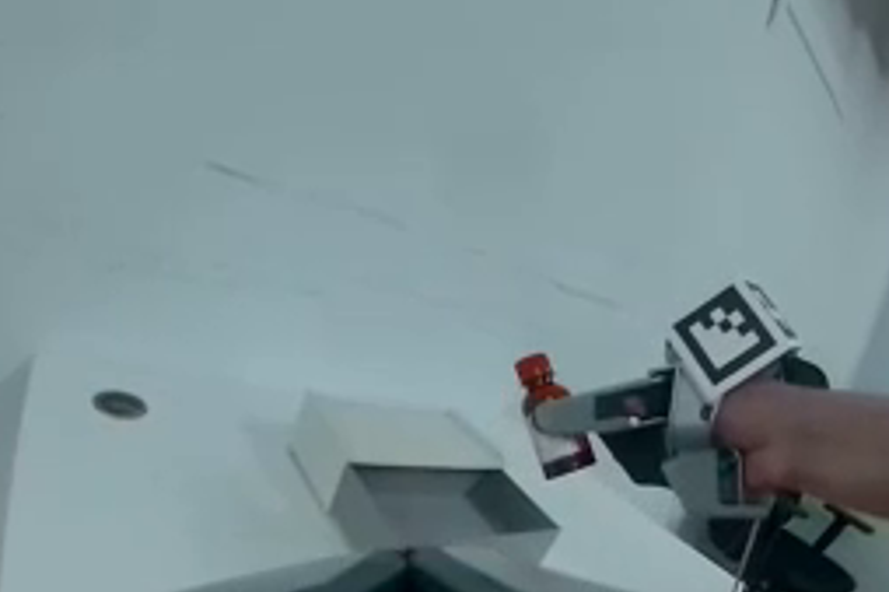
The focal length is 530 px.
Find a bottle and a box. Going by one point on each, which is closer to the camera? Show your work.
Bottle: at (561, 450), depth ≈ 39.9 cm
Box: at (428, 499), depth ≈ 60.3 cm
Comparison: 39.9 < 60.3
Answer: bottle
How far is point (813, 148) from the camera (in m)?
1.509
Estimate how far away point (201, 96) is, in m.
0.608
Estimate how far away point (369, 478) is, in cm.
54.0
